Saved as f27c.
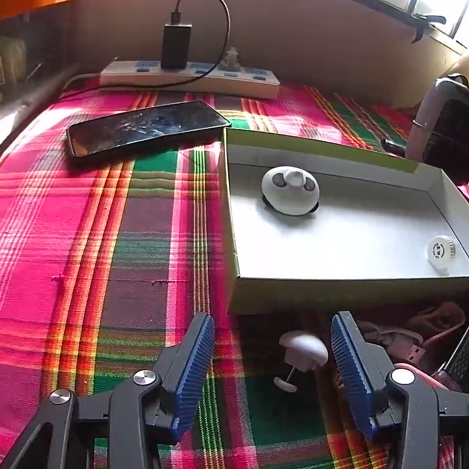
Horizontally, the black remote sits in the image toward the right.
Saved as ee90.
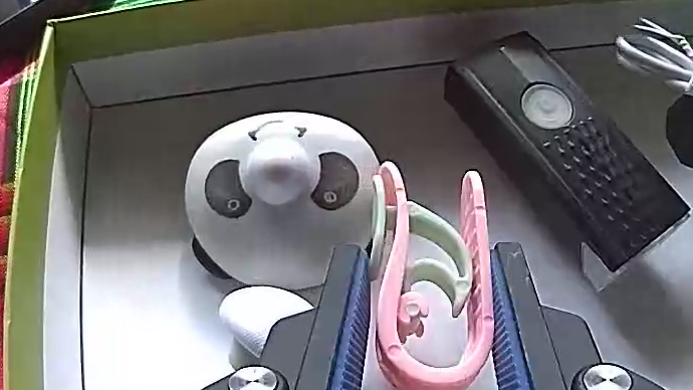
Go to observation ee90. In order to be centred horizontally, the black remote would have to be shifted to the left.
